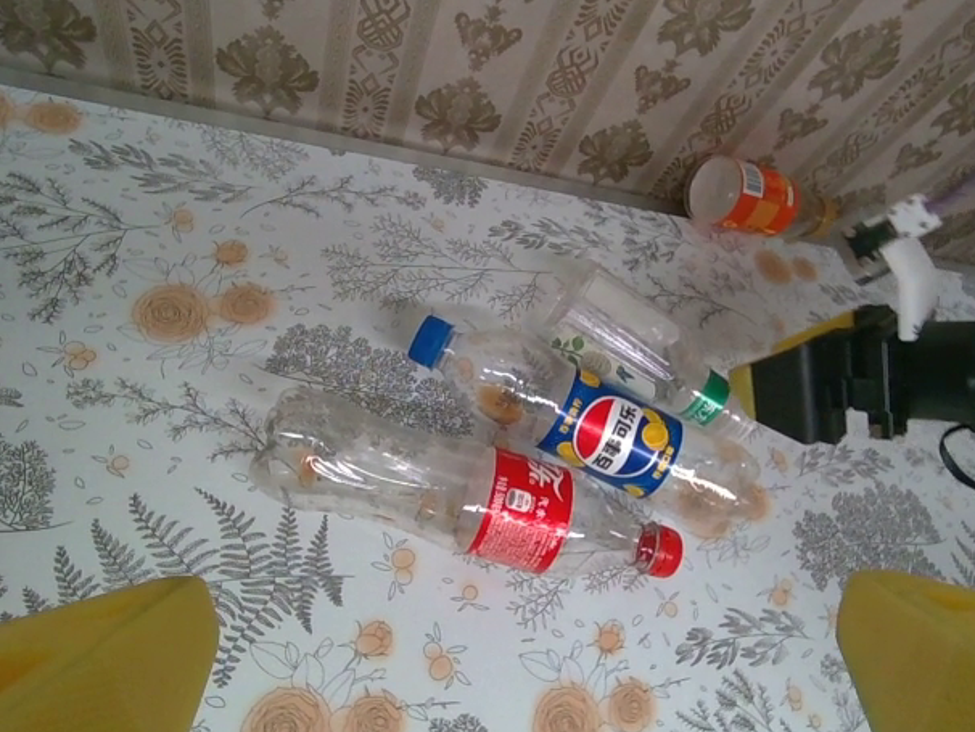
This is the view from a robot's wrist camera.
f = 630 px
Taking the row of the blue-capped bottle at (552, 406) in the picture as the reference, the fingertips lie below it.
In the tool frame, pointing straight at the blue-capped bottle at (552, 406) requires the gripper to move down.
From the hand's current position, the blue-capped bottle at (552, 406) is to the right.
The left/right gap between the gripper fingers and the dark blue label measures 5cm to the right.
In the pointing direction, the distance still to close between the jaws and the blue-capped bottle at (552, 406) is 26cm.
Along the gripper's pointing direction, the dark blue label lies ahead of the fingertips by 25cm.
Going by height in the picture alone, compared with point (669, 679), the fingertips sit higher.
